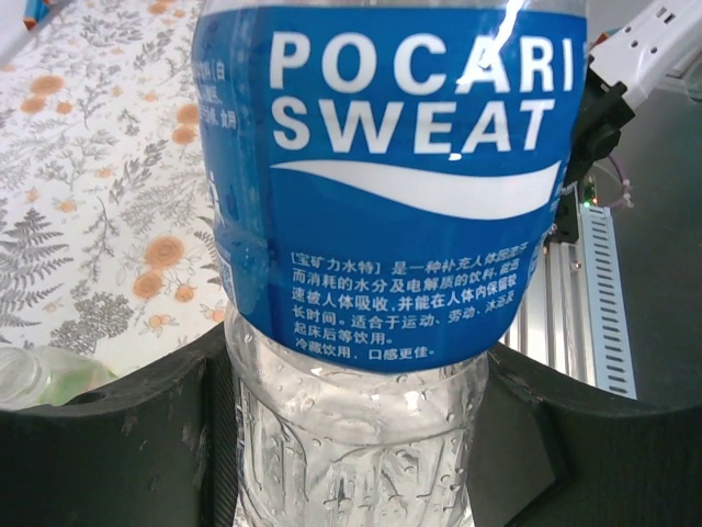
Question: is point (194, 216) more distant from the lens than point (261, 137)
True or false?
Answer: true

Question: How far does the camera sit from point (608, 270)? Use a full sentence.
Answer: In camera coordinates, point (608, 270) has a depth of 49.5 cm.

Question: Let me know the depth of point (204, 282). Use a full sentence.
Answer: Point (204, 282) has a depth from the camera of 44.5 cm.

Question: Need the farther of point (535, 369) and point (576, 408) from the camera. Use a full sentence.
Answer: For point (535, 369) versus point (576, 408), the deeper object is point (535, 369).

